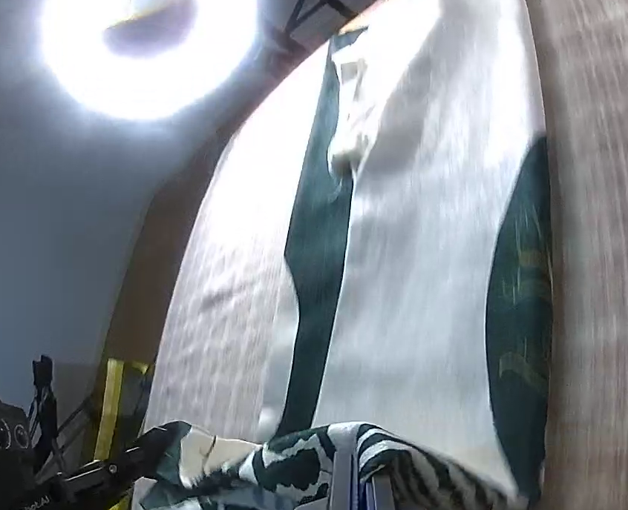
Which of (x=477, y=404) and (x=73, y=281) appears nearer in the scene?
(x=477, y=404)

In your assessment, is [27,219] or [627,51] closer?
[627,51]

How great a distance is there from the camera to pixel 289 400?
0.266 m

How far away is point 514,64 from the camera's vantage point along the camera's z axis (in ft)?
0.727

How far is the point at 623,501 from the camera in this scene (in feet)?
0.322

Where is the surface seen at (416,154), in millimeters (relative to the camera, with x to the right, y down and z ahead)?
(57, -59, 254)

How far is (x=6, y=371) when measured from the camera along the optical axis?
2134 mm

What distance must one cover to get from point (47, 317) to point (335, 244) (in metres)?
2.605

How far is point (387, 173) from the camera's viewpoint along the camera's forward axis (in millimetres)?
269

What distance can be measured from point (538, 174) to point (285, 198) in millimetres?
276

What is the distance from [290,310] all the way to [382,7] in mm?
334

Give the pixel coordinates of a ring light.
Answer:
(151, 24)

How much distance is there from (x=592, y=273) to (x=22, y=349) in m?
2.782

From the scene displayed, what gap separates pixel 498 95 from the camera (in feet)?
0.725

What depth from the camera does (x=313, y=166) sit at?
0.366 m

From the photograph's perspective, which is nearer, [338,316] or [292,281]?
[338,316]

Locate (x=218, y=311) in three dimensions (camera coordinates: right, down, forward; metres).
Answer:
(-0.096, 0.055, 0.450)

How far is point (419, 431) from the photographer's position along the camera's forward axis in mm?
170
